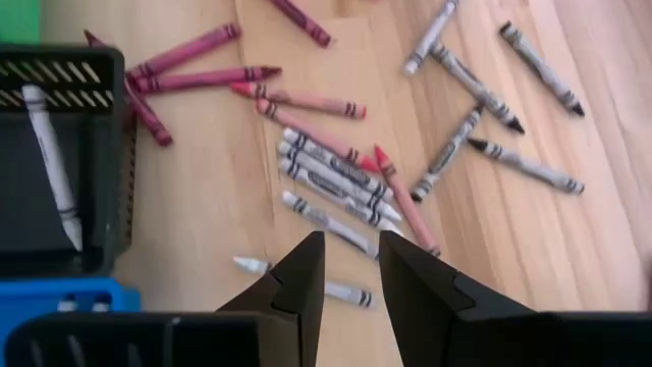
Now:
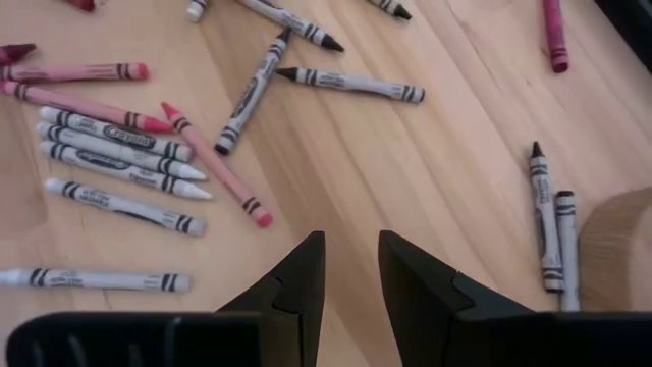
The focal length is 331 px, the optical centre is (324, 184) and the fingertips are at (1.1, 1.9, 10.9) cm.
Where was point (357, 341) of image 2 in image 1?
out of view
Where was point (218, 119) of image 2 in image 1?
[414, 170]
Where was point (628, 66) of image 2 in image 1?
out of view
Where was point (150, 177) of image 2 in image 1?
[362, 210]
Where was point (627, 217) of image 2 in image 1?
out of view
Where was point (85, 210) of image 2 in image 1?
[302, 222]
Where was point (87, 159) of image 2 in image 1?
[316, 183]
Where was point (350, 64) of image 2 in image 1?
[525, 146]
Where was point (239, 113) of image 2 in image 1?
[437, 171]
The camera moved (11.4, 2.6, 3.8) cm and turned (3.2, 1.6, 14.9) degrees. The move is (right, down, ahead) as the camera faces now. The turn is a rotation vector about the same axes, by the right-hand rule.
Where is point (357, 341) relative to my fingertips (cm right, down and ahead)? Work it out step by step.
Match in image 1: out of view, so can't triangulate
Depth ≈ 16.5 cm
Right of the camera = (x - centre x) × depth / focal length = (357 - 324) × 16.5 / 331 = 1.6 cm
Down from the camera = (y - centre y) × depth / focal length = (341 - 184) × 16.5 / 331 = 7.8 cm
From the fingertips = (right, down, depth) - fingertips = (1.6, 7.8, 16.5) - (1.1, 1.9, 10.9) = (0.5, 5.9, 5.6) cm
Would the fingertips close on that exact spot? no
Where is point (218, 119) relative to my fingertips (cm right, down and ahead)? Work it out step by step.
Match in image 1: (414, 170)
Lens distortion: small
Without the rotation = (414, 170) rotated by (-3.2, -1.6, -14.9) degrees = (400, 167)
Shift in x = 400 - 218 = 182 px
Pixels from centre = 400 - 324 = 76 px
Depth = (focal length × move right - pixels from centre × move ahead) / shift = (331 × 11.4 - 76 × 3.8) / 182 = (3773.4 - 288.8) / 182 = 3484.6 / 182 = 19.1 cm
Right of the camera = (x - centre x) × depth / focal length = (218 - 324) × 19.1 / 331 = -6.1 cm
Down from the camera = (y - centre y) × depth / focal length = (119 - 184) × 19.1 / 331 = -3.8 cm
From the fingertips = (right, down, depth) - fingertips = (-6.1, -3.8, 19.1) - (1.1, 1.9, 10.9) = (-7.2, -5.7, 8.2) cm
Would the fingertips close on that exact spot? no
